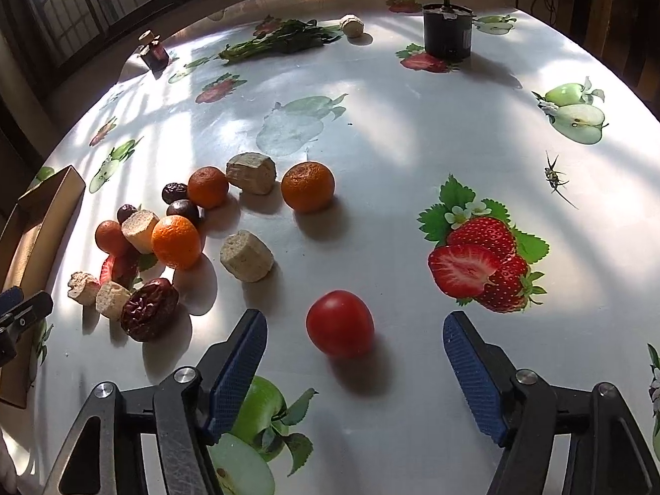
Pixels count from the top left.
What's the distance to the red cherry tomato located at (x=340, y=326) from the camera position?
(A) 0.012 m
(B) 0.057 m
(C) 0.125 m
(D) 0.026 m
C
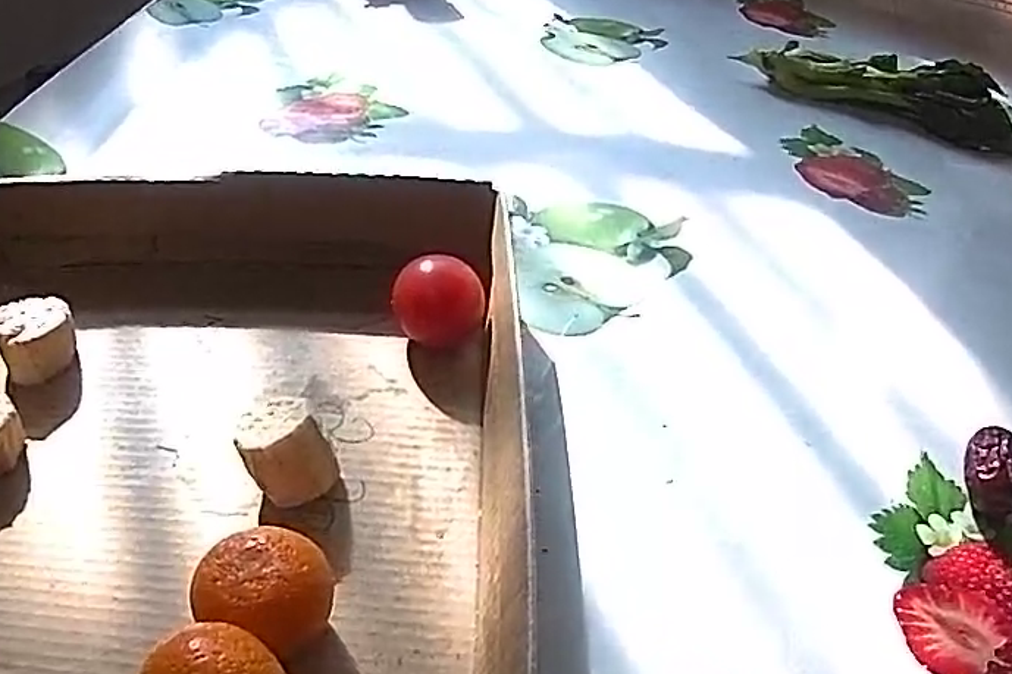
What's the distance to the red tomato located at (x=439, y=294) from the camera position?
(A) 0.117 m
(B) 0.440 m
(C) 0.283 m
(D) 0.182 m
C
